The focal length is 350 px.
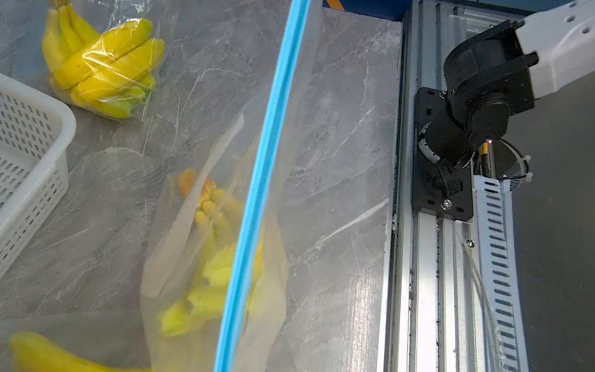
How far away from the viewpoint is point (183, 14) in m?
0.60

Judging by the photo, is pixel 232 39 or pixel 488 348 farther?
pixel 232 39

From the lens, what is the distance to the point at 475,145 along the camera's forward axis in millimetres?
469

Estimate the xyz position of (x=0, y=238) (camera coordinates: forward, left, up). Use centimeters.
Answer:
(25.7, 26.0, -4.2)

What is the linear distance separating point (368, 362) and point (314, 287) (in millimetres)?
89

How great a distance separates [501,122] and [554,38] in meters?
0.08

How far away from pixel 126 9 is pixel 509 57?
42.6cm

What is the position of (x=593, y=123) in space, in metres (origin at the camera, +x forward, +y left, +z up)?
(0.630, -0.413, 0.079)

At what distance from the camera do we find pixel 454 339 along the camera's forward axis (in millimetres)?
411

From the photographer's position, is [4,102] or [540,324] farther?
[540,324]

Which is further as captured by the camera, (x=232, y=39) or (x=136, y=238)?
(x=232, y=39)

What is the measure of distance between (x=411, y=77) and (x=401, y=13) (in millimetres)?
192

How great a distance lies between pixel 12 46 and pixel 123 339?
1.600ft

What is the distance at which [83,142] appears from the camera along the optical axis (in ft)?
1.42

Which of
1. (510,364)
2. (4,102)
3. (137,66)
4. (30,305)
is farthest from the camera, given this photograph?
(137,66)

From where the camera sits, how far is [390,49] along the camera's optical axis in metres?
0.64

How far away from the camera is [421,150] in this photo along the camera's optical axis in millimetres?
530

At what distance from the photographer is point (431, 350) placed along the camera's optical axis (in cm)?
39.9

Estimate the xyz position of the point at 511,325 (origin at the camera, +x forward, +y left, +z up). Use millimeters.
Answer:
(433, -225, -146)

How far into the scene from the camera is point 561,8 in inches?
16.16

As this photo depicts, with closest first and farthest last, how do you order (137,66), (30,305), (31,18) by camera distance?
(30,305)
(137,66)
(31,18)

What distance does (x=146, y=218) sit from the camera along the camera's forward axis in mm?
398

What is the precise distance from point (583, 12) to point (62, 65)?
0.54 m
